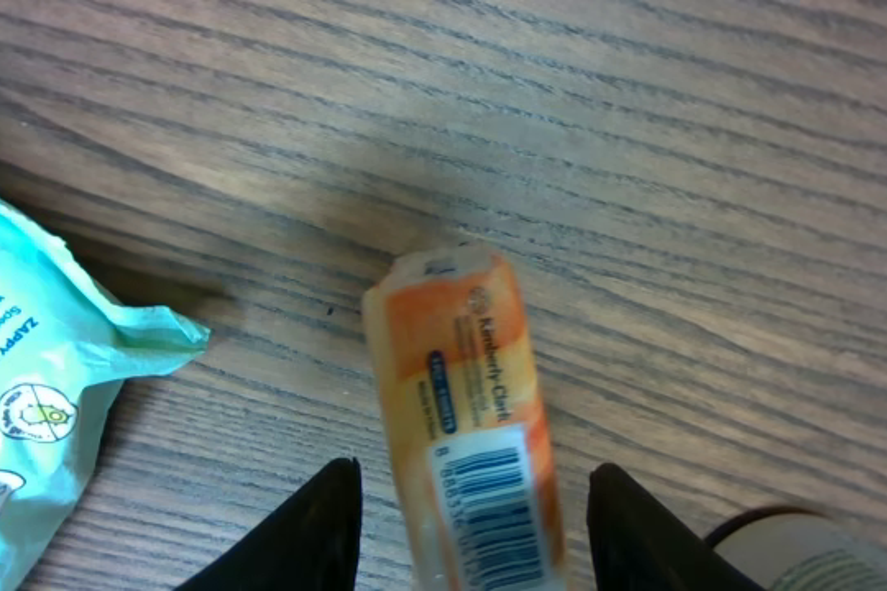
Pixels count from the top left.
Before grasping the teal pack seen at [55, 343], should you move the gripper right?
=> No.
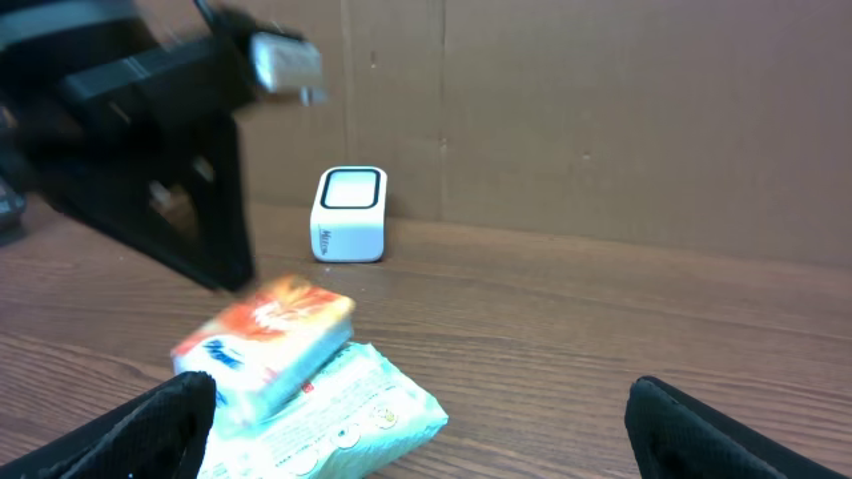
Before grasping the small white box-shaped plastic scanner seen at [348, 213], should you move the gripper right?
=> No.
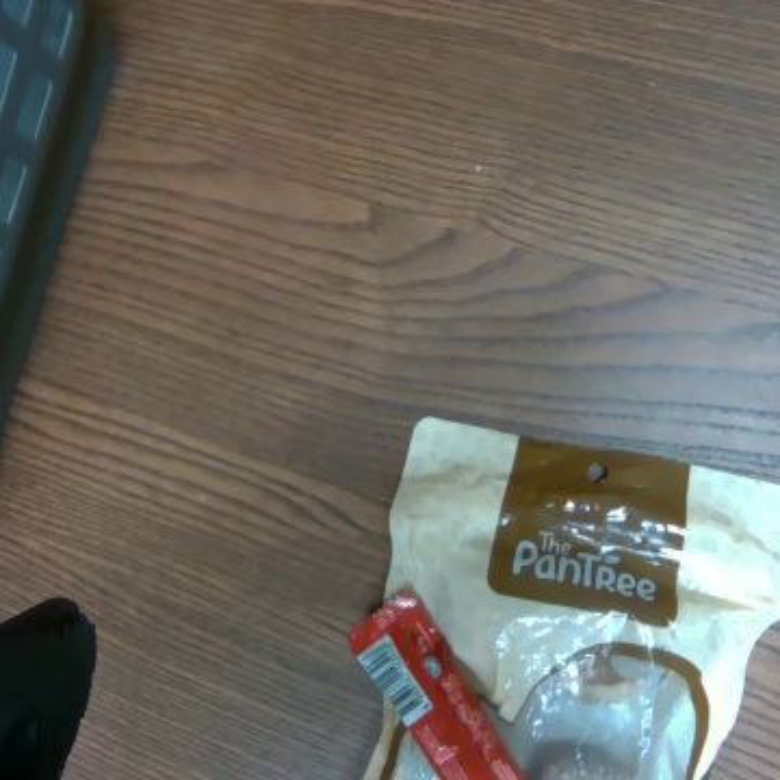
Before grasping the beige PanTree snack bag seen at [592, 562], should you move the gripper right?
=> Yes.
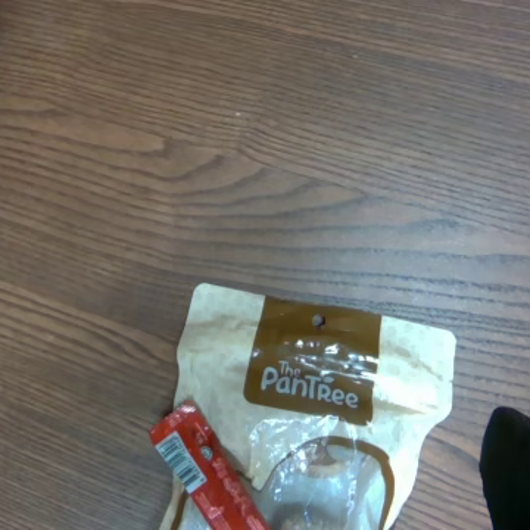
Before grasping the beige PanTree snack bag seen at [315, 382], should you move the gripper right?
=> Yes.
